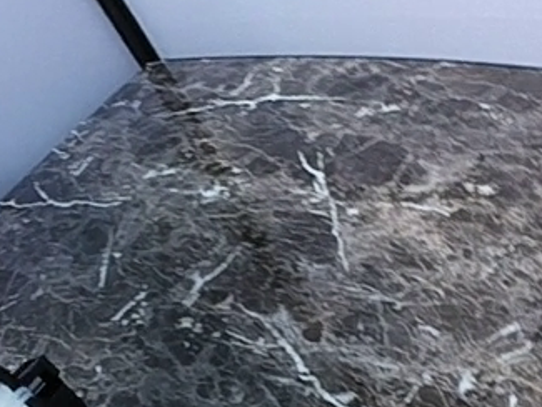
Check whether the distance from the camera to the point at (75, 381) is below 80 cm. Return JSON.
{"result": true}
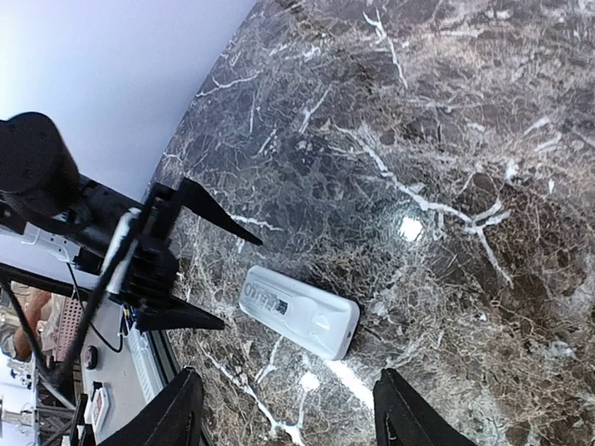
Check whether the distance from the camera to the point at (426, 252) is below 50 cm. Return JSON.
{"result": true}
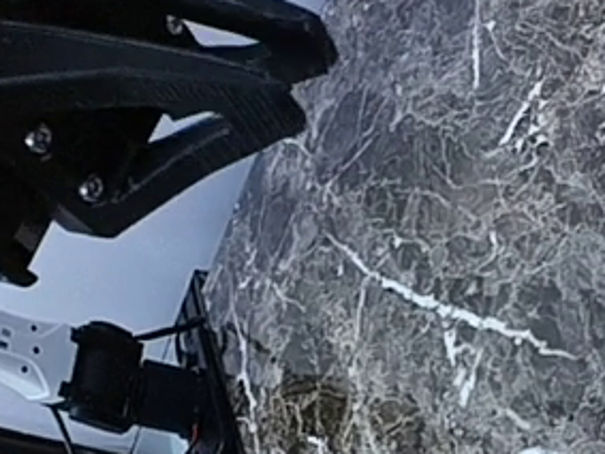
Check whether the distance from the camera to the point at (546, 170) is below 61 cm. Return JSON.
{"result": true}
